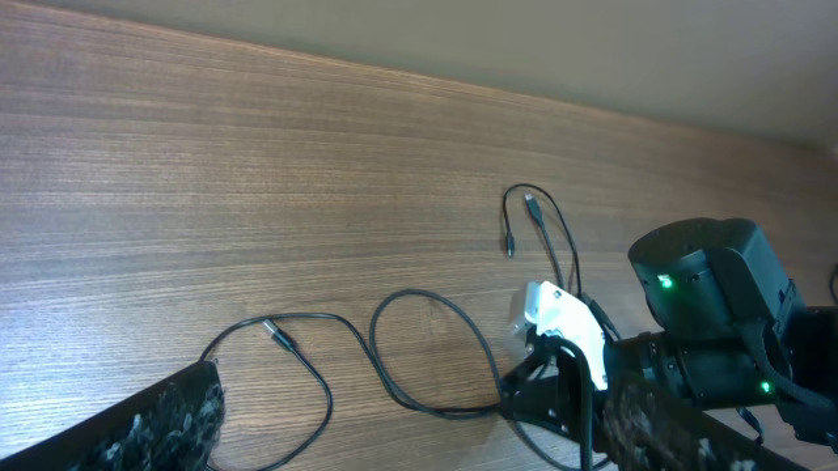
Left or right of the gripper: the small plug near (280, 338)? left
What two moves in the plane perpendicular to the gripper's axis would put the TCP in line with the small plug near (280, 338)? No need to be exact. left by 4 inches, down by 6 inches
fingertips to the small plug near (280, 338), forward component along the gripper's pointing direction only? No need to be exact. around 8 inches
